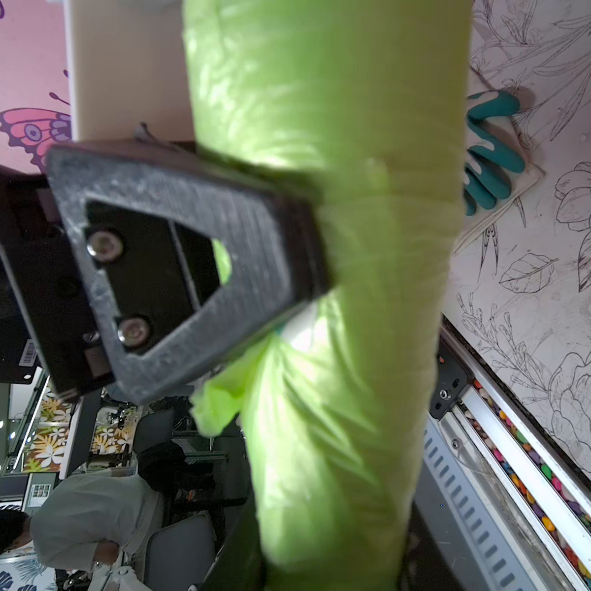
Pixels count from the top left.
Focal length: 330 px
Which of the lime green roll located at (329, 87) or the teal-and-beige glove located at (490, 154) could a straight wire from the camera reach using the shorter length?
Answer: the lime green roll
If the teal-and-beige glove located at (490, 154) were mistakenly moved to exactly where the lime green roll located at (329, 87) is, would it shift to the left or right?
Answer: left
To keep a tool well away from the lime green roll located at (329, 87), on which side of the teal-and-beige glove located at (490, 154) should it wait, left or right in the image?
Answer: right
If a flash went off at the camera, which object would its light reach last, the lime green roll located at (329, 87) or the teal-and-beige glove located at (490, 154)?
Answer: the teal-and-beige glove
